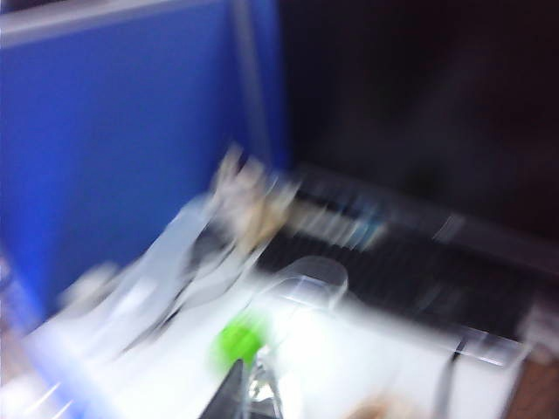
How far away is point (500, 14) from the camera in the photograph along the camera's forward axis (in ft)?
1.354

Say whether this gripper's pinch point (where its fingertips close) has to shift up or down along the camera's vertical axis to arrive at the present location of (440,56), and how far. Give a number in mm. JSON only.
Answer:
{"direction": "up", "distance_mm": 217}

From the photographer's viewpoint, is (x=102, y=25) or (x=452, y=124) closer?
(x=452, y=124)

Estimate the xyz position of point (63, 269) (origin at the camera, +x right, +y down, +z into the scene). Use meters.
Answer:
(-0.388, 0.107, 0.701)

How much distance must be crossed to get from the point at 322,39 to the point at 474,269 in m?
0.415

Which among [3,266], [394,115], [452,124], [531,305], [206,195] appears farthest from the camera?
[206,195]

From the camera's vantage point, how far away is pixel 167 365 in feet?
1.975

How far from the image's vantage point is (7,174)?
58.4cm

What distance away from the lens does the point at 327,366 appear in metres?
0.569

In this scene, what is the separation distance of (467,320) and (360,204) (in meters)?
0.235

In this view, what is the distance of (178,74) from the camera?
2.427ft

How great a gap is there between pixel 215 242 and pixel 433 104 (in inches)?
19.24

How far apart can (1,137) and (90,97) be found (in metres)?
0.141

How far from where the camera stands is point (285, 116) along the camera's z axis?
0.686 meters

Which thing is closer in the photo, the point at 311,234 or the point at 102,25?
the point at 102,25

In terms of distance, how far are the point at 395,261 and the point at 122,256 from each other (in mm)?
518

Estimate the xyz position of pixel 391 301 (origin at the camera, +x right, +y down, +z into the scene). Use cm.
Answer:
(16.2, 14.1, 60.1)

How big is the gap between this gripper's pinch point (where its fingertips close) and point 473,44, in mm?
465

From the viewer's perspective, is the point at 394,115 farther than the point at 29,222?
No

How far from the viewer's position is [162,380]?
581mm

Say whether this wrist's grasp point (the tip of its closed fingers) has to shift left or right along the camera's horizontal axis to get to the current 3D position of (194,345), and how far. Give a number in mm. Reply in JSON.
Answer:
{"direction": "left", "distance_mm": 133}

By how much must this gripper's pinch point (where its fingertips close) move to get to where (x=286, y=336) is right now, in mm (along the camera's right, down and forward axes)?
(11, 163, 525)

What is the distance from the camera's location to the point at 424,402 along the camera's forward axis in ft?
1.670

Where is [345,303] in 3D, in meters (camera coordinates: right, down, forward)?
(0.095, 0.149, 0.623)

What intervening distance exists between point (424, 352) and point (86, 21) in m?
0.685

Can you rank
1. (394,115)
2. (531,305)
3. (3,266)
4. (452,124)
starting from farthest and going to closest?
(3,266) > (531,305) > (394,115) > (452,124)

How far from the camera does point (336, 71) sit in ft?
1.886
